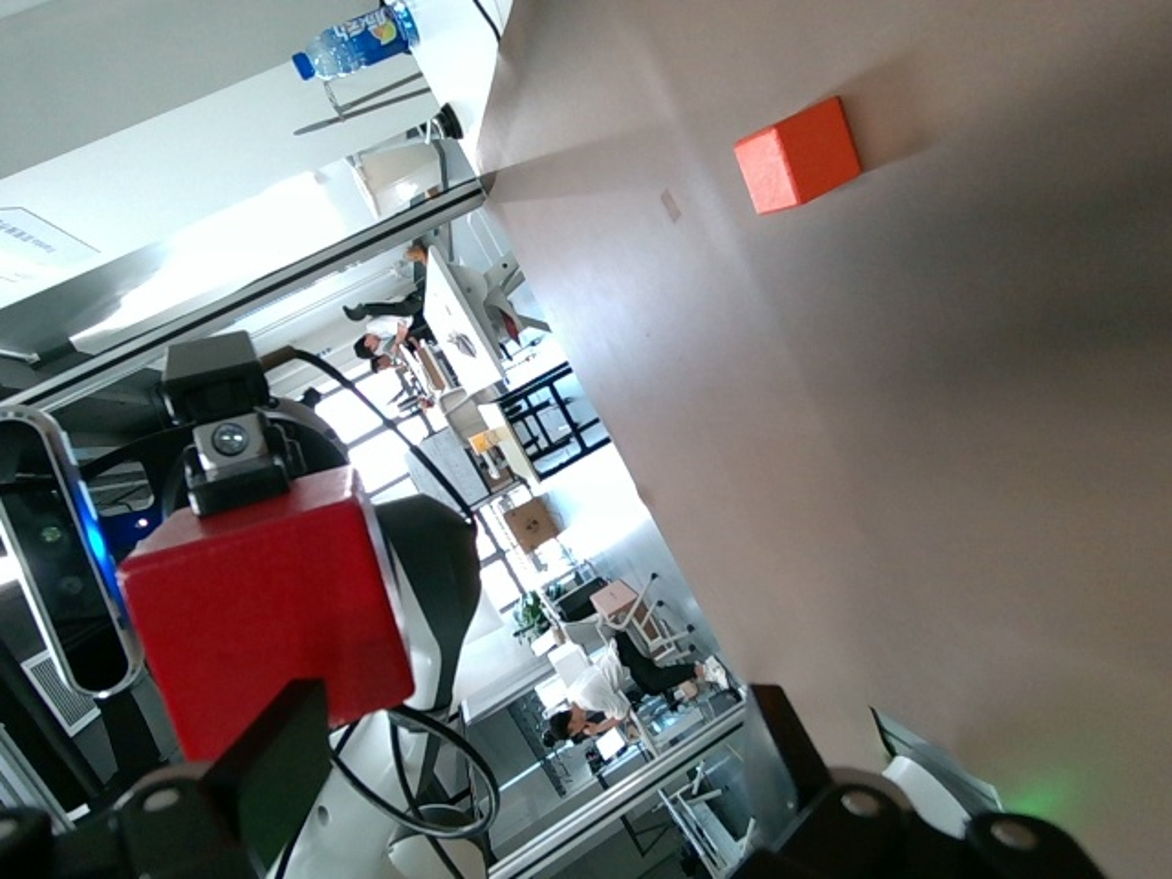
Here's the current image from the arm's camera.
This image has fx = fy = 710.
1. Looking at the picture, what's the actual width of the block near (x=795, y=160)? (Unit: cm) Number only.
6.6
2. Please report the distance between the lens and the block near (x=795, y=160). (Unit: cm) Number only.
41.4
